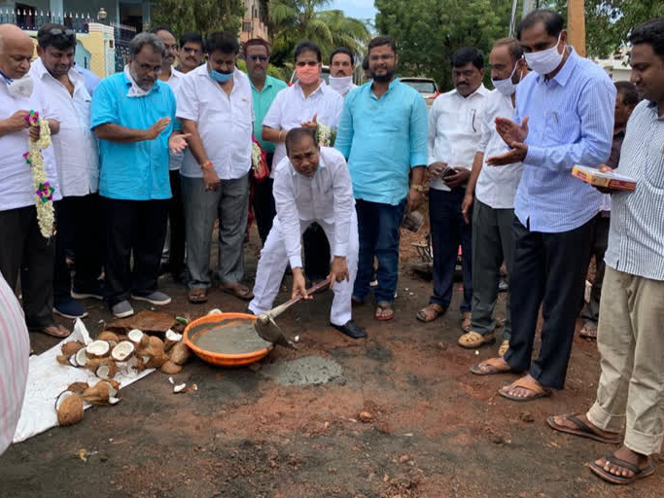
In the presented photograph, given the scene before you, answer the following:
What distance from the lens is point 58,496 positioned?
2700 mm

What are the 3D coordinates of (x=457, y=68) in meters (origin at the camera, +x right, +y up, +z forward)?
(0.96, 1.38, 4.64)

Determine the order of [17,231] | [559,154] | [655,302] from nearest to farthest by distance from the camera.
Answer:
1. [655,302]
2. [559,154]
3. [17,231]

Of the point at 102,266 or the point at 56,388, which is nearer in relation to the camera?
the point at 56,388

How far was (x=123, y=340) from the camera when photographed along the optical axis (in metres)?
4.08

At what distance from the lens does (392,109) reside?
4.73 m

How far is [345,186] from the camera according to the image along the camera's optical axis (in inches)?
173

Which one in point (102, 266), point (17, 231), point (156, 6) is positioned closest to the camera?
point (17, 231)

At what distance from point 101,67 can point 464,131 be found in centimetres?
1332

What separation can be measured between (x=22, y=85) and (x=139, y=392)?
209 centimetres

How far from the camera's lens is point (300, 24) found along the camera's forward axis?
90.1 feet

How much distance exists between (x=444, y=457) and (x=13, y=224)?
3.08m

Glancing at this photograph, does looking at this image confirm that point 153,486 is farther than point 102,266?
No

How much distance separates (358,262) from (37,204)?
249cm

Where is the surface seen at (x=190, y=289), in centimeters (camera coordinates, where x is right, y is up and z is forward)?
(-126, -36, 537)

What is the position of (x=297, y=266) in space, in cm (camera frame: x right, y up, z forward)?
(-24, -12, 420)

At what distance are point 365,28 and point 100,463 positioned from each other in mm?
31685

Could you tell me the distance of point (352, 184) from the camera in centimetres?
488

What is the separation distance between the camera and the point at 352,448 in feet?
10.3

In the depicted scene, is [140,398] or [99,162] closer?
[140,398]

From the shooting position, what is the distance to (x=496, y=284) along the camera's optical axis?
4.42 metres

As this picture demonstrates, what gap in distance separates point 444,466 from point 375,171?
8.08 feet

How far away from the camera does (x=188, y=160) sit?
5075 millimetres
